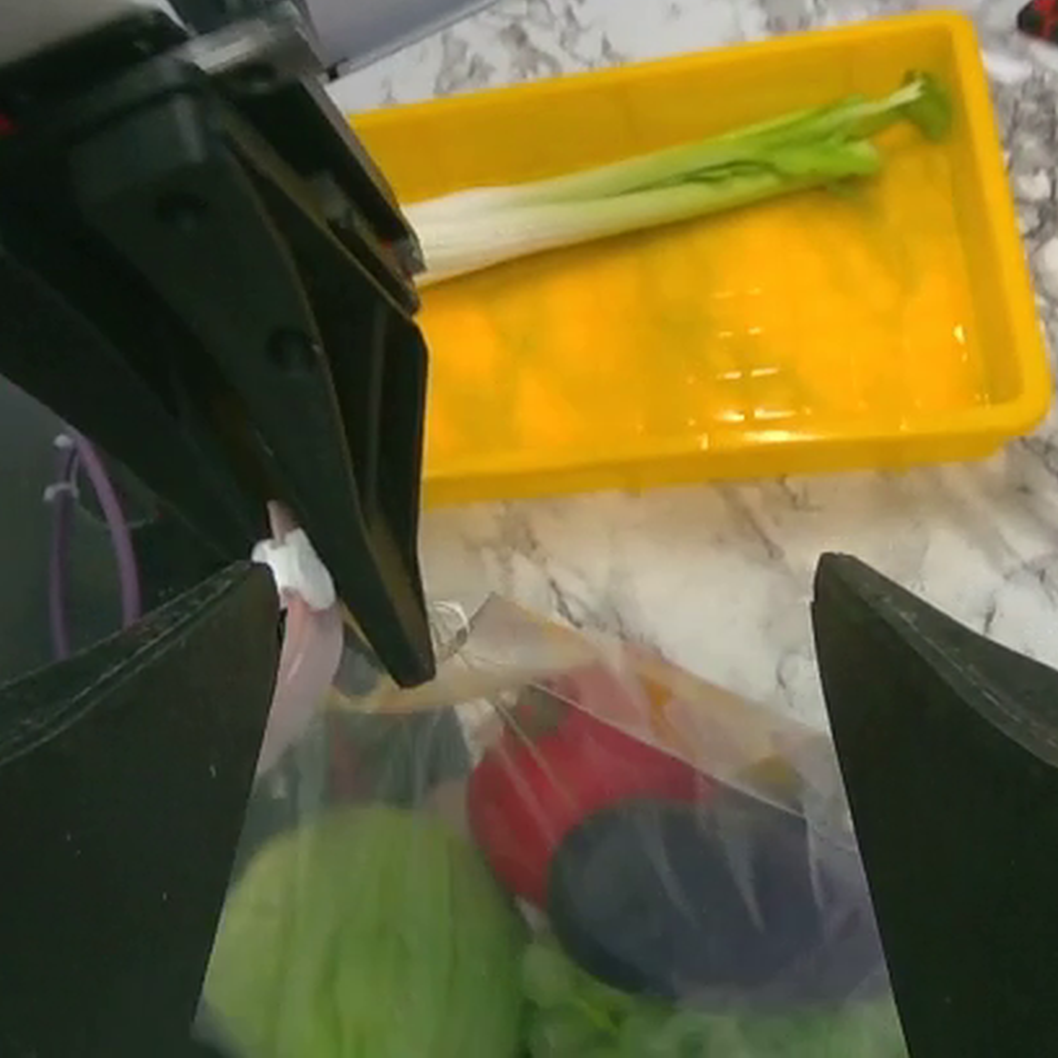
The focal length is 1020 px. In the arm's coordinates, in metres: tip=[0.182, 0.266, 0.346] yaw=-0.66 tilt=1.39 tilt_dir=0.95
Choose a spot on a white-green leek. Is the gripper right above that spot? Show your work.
White-green leek: pixel (470, 229)
Going straight down, the gripper lands at: (742, 857)
Offset right in the image: about -0.120 m
Offset up in the image: about 0.324 m
Image right, in the arm's axes = (cos(yaw), sin(yaw)) = (cos(-0.66), sin(-0.66)) = (0.790, -0.613)
Image up, in the arm's axes = (-sin(yaw), cos(yaw)) = (0.613, 0.790)
Move = offset right * image right + offset up * image up = -0.120 * (0.790, -0.613) + 0.324 * (0.613, 0.790) = (0.104, 0.330) m
Target = tip + move = (0.182, 0.266) + (0.104, 0.330) = (0.286, 0.596) m
Distance to move = sqrt(0.104^2 + 0.330^2) = 0.346 m
Lined up (within 0.02 m)? 0.346 >= 0.02, so no
